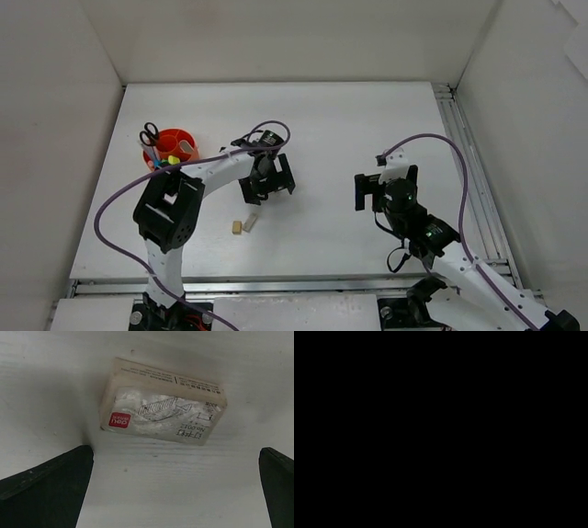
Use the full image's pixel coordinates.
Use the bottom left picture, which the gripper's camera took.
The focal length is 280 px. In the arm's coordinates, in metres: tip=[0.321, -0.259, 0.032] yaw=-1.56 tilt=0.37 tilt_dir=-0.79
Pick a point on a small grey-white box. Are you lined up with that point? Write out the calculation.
Small grey-white box: at (163, 411)
Going straight down, the gripper lands at: (170, 441)
Gap right in the image ≈ -0.006 m
Gap up in the image ≈ 0.032 m
Image right, in the arm's axes = (cos(yaw), sin(yaw)) = (cos(-1.56), sin(-1.56)) = (0.011, -1.000)
Image up, in the arm's axes = (-sin(yaw), cos(yaw)) = (1.000, 0.011)
Move = gap right × image right + gap up × image up = -0.006 × (0.011, -1.000) + 0.032 × (1.000, 0.011) = (0.032, 0.006) m
Target = tip + move = (0.321, -0.259) + (0.032, 0.006) = (0.353, -0.253) m
Length of the move = √(0.032² + 0.006²) = 0.033 m
Lined up (within 0.02 m)? 0.033 ≥ 0.02, so no
